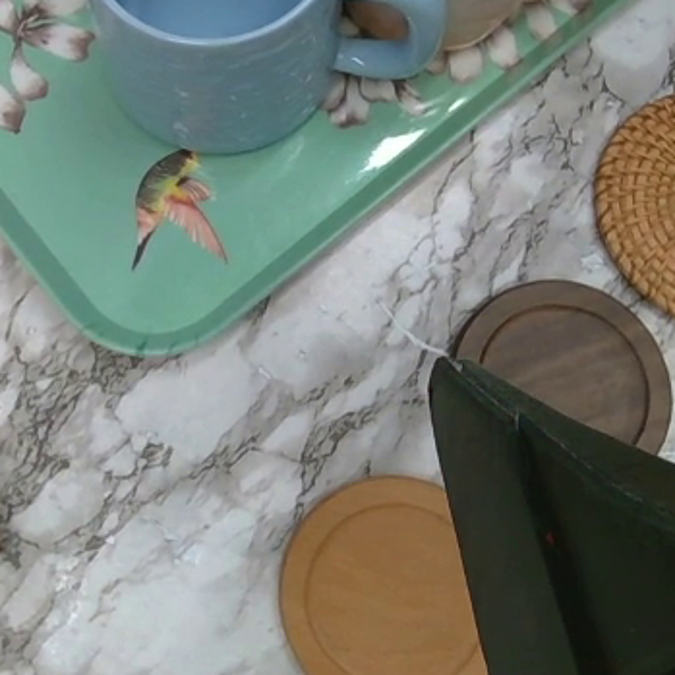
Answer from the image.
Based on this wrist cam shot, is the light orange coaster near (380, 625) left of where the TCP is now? No
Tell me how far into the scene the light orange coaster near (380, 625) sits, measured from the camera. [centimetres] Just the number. 28.7
